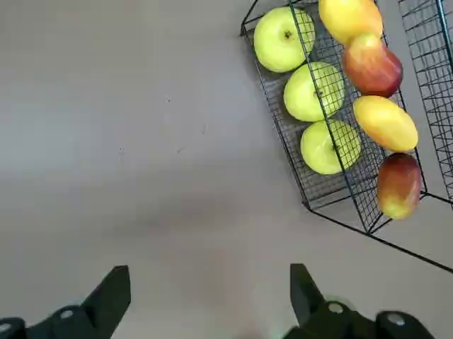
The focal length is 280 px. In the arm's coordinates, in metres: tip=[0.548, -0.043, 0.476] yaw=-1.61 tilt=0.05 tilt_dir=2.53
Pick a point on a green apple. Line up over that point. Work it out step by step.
Green apple: pixel (302, 104)
Going straight down, the gripper lands at: (229, 163)
Offset right in the image ≈ 0.136 m
Offset up in the image ≈ 0.120 m
Image right, in the arm's axes = (cos(yaw), sin(yaw)) = (cos(-1.61), sin(-1.61)) = (-0.039, -0.999)
Image up, in the arm's axes = (-sin(yaw), cos(yaw)) = (0.999, -0.039)
Move = offset right · image right + offset up · image up = 0.136 · (-0.039, -0.999) + 0.120 · (0.999, -0.039) = (0.115, -0.141) m
Goal = tip + move = (0.548, -0.043) + (0.115, -0.141) = (0.663, -0.184) m
Length of the move = √(0.115² + (-0.141)²) = 0.182 m
Already lined up (within 0.02 m)? 0.182 ≥ 0.02, so no
